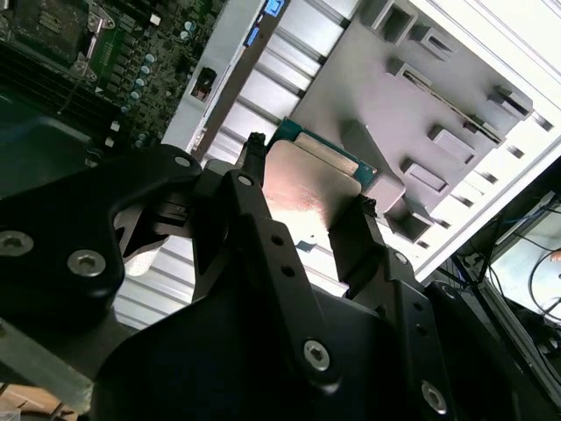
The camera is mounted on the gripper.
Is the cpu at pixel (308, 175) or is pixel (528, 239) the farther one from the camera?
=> pixel (528, 239)
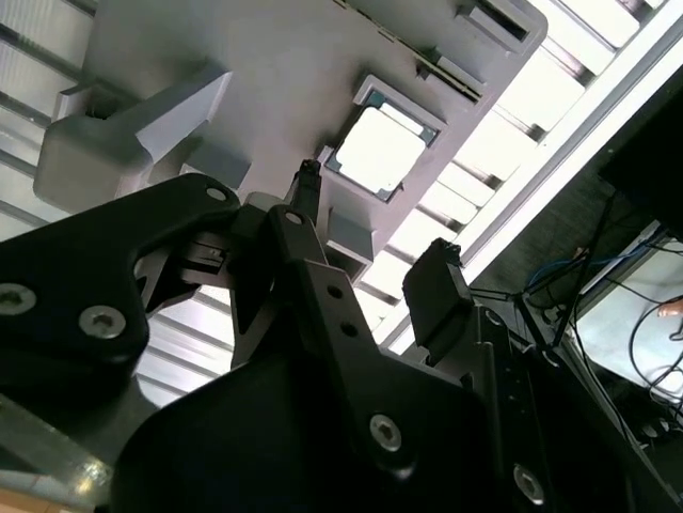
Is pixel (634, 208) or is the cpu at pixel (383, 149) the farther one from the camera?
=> pixel (634, 208)
